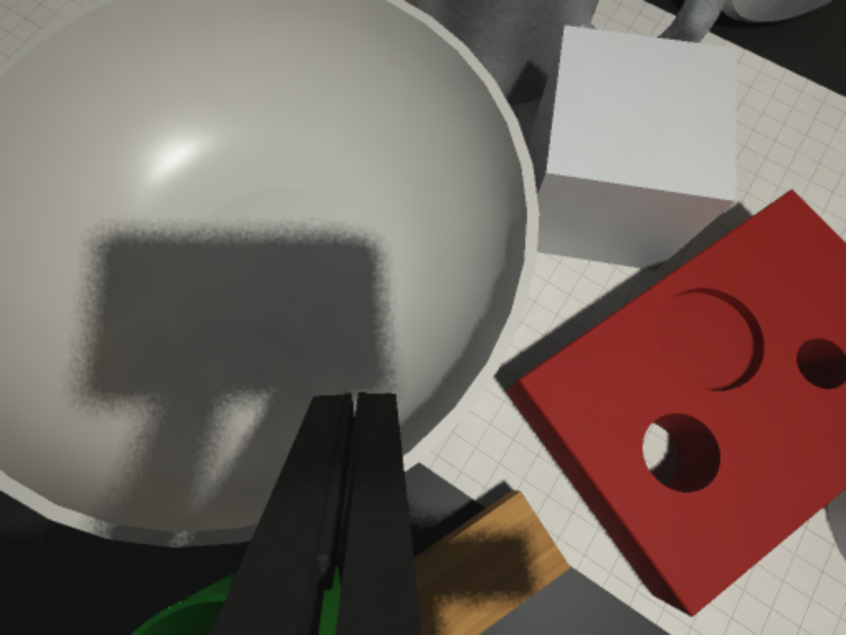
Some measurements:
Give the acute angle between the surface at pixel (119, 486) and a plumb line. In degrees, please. 24
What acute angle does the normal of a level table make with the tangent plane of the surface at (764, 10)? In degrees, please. 0
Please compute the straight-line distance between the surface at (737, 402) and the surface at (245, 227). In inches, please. 6.4
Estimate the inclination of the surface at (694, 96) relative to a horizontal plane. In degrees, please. 0
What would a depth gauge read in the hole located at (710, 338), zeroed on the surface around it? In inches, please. 0.2
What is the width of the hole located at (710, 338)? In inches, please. 1.2
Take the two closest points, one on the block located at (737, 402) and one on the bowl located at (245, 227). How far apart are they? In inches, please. 0.6
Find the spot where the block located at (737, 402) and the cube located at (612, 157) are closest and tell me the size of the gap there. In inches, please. 0.2
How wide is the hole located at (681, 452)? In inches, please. 0.8
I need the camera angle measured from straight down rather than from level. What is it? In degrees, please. 16
